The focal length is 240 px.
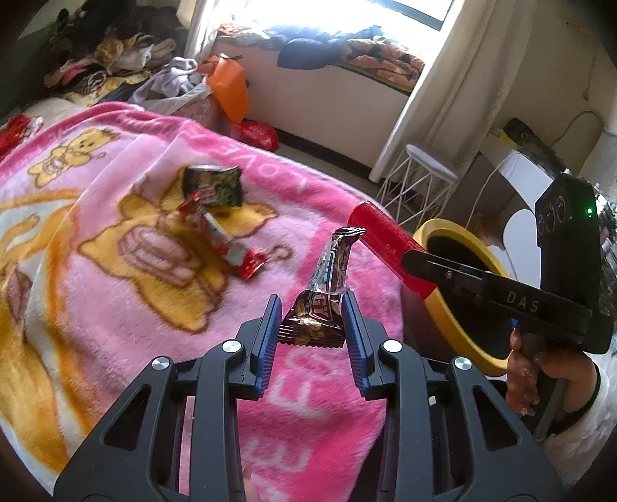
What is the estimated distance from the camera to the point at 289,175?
0.345 metres

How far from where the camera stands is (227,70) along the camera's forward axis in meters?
1.038

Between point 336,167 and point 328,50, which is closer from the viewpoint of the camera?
point 328,50

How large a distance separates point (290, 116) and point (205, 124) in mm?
567

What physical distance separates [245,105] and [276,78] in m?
0.279

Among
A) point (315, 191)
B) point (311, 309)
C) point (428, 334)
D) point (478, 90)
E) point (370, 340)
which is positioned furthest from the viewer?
point (478, 90)

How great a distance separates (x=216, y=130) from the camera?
129.5cm

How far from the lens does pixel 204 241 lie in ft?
0.746

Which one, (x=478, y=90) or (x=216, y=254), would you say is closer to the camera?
(x=216, y=254)

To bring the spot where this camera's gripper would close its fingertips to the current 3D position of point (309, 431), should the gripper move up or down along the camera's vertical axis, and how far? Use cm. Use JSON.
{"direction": "down", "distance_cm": 10.3}

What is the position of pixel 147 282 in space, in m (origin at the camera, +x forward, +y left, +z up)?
(0.171, 0.140, -0.032)

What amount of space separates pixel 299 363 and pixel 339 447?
0.080 m

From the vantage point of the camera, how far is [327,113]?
4.402 feet

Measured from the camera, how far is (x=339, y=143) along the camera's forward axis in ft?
4.769

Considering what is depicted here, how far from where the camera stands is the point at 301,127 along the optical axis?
1456mm

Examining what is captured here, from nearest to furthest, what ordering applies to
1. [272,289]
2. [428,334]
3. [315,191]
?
[272,289] → [428,334] → [315,191]

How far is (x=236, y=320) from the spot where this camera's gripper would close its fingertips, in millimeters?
85

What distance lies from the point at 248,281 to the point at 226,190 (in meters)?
0.128

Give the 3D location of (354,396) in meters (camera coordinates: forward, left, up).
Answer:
(0.167, -0.038, -0.126)

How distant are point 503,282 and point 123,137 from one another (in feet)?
1.816

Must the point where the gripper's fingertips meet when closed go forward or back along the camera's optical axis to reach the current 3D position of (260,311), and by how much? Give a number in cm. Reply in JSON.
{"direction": "forward", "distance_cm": 6.7}

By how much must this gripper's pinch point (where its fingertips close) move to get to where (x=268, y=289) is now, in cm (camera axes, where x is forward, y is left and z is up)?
(8.6, 3.7, -0.6)

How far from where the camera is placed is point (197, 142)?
1.052ft

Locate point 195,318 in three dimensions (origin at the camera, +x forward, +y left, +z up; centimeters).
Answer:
(17.1, 9.2, -5.9)

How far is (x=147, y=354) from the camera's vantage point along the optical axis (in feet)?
0.432

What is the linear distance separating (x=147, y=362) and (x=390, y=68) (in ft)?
5.023

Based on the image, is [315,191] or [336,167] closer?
[315,191]
